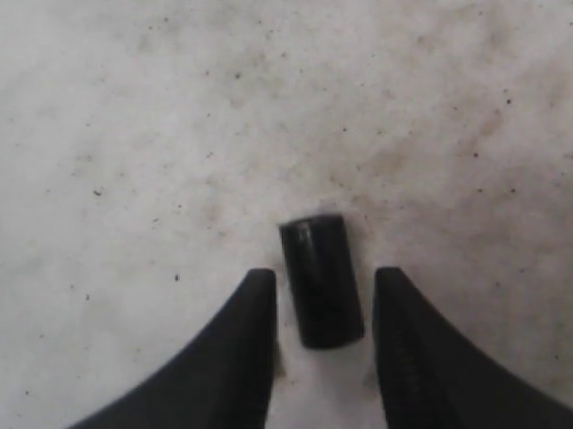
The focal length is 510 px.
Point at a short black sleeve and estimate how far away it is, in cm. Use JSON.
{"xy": [321, 283], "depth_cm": 13.3}
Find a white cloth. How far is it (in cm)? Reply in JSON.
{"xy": [305, 62], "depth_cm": 14.4}
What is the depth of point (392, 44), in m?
0.142
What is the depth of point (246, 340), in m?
0.085
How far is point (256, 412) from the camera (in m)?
0.093
